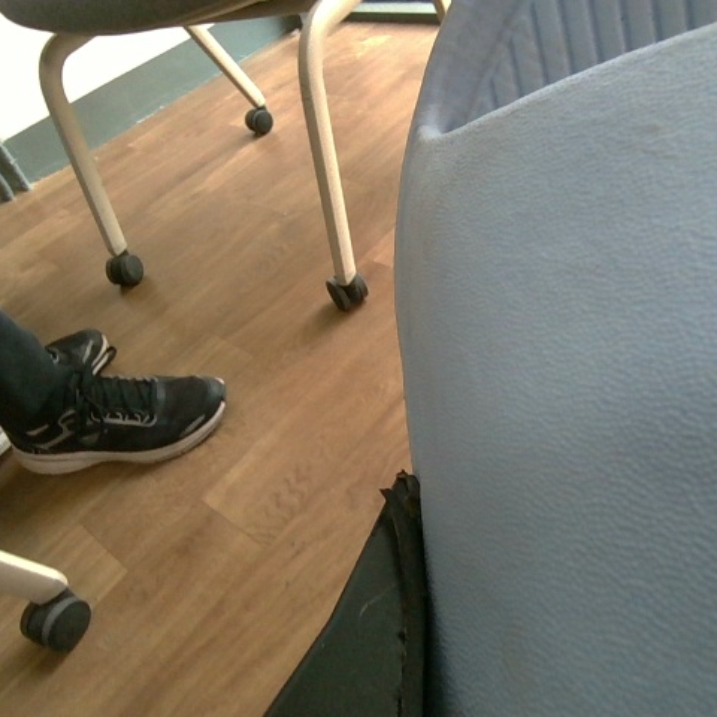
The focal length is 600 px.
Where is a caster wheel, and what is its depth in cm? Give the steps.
Pixel: (57, 623)
Edges: (30, 605), (83, 631)
Apparent span = sqrt((83 - 30)^2 + (631 - 605)^2) = 59 px
Actual span: about 5.6 cm
Distance = focal length * actual span / apparent span = 600 * 5.6 / 59 = 56.9 cm
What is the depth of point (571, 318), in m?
0.063
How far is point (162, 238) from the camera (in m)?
1.082
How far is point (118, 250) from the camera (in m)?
0.874
